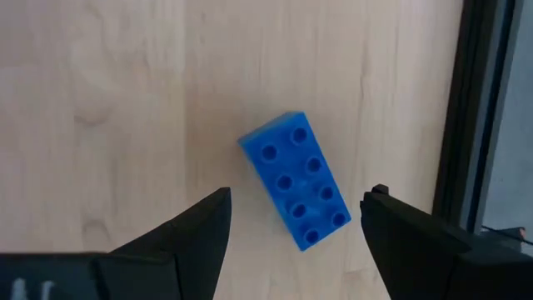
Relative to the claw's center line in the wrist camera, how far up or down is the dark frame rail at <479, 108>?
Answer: 0.025 metres up.
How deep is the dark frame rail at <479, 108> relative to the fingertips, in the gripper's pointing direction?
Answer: Around 0.052 metres to go.
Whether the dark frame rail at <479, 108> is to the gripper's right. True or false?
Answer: True.
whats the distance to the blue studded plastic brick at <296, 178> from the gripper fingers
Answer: About 0.014 metres from the blue studded plastic brick at <296, 178>.
